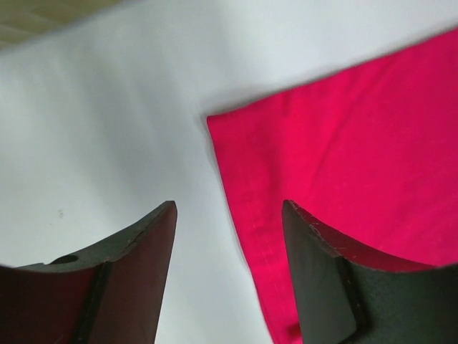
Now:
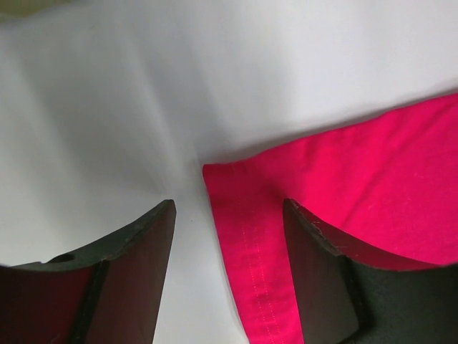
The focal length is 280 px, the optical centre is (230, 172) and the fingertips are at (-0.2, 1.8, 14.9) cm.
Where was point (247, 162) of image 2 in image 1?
[239, 113]
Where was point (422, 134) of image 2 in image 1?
[374, 87]
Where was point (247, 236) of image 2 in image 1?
[243, 175]
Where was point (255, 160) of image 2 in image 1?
[244, 110]
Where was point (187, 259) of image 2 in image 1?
[198, 198]
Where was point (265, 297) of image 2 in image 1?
[261, 229]
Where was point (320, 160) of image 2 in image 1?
[294, 110]
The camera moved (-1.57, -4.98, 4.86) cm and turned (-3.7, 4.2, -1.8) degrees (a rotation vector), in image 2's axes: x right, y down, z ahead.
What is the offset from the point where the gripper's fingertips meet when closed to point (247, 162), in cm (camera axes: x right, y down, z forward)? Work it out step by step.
Same point in image 1: (239, 113)
Lens distortion: small
With the camera's turn undone = (239, 113) rotated by (3.7, -4.2, 1.8) degrees = (221, 94)
Disparity in y = 94 − 162 = -68 px
Pixels from centre = 94 − 172 = -78 px
Depth = (focal length × move down − pixels from centre × move ahead) / disparity = (280 × (-4.98) − (-78) × 4.86) / (-68) = (-1394.4 − (-379.08)) / (-68) = -1015.32 / (-68) = 14.9 cm
Right of the camera = (x − centre x) × depth / focal length = (247 − 230) × 14.9 / 280 = 0.9 cm
Down from the camera = (y − centre y) × depth / focal length = (162 − 172) × 14.9 / 280 = -0.5 cm
Offset = (right, down, depth) − fingertips = (0.9, -0.5, 14.9) − (-0.2, 1.8, 14.9) = (1.1, -2.3, 0.0) cm
Is that point where the fingertips would close? no
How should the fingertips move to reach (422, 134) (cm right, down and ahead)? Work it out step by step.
Same point in image 1: (374, 87)
Lens distortion: small
With the camera's turn undone = (374, 87) rotated by (3.7, -4.2, 1.8) degrees = (354, 74)
Disparity in x = 354 − 422 = -68 px
Pixels from centre = 354 − 230 = 124 px
Depth = (focal length × move right − pixels from centre × move ahead) / disparity = (280 × (-1.57) − 124 × 4.86) / (-68) = (-439.6 − 602.64) / (-68) = -1042.24 / (-68) = 15.3 cm
Right of the camera = (x − centre x) × depth / focal length = (422 − 230) × 15.3 / 280 = 10.5 cm
Down from the camera = (y − centre y) × depth / focal length = (134 − 172) × 15.3 / 280 = -2.1 cm
Offset = (right, down, depth) − fingertips = (10.5, -2.1, 15.3) − (-0.2, 1.8, 14.9) = (10.7, -3.9, 0.4) cm
Is that point where the fingertips would close? no
